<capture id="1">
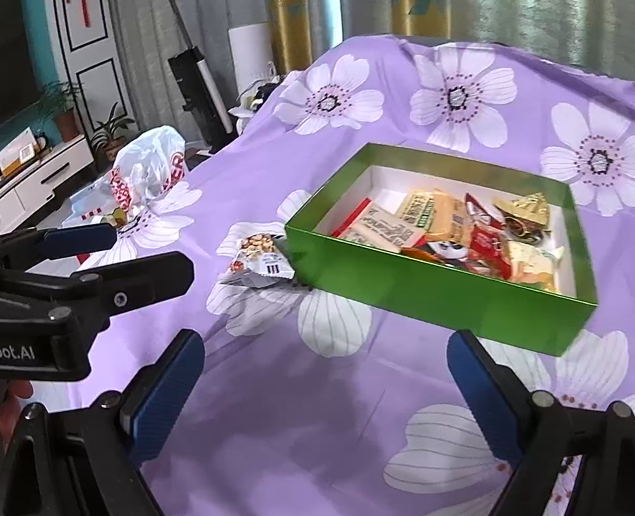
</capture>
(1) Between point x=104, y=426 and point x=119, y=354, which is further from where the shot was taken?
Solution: point x=119, y=354
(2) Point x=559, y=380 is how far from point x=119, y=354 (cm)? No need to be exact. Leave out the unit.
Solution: 39
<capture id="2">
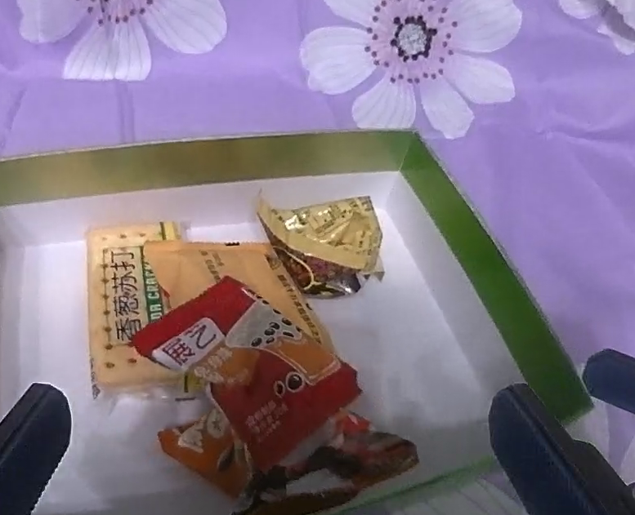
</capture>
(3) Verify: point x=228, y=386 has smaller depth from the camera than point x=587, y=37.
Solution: Yep
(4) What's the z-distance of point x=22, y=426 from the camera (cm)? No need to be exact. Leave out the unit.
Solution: 8
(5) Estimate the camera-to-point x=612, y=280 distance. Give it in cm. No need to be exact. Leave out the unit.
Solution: 35
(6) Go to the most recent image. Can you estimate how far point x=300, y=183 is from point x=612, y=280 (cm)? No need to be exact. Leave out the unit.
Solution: 26
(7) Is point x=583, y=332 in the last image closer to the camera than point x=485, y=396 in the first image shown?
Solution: Nope
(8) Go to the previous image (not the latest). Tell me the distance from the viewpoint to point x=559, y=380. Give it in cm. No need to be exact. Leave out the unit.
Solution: 19
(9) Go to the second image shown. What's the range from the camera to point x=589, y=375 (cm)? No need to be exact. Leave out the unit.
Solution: 16
